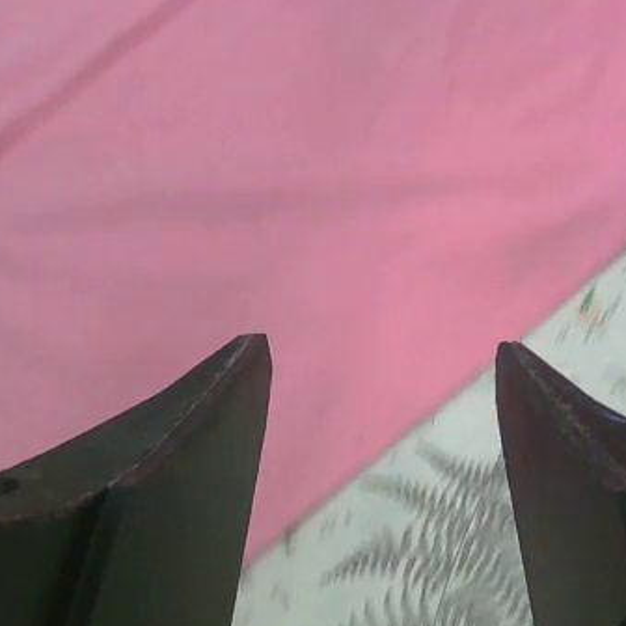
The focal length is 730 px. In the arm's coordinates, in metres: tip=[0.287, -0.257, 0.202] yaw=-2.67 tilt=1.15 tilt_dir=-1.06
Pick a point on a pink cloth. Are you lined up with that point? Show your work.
Pink cloth: pixel (340, 84)
Spot straight below the gripper: (416, 415)
Offset right in the image ≈ -0.035 m
Offset up in the image ≈ 0.150 m
Image right, in the arm's axes = (cos(yaw), sin(yaw)) = (cos(-2.67), sin(-2.67)) = (-0.891, -0.454)
Image up, in the arm's axes = (-sin(yaw), cos(yaw)) = (0.454, -0.891)
Move = offset right × image right + offset up × image up = -0.035 × (-0.891, -0.454) + 0.150 × (0.454, -0.891) = (0.099, -0.118) m
Target = tip + move = (0.287, -0.257) + (0.099, -0.118) = (0.386, -0.375) m
Distance to move = √(0.099² + (-0.118)²) = 0.154 m
Lined up (within 0.02 m)? 0.154 ≥ 0.02, so no
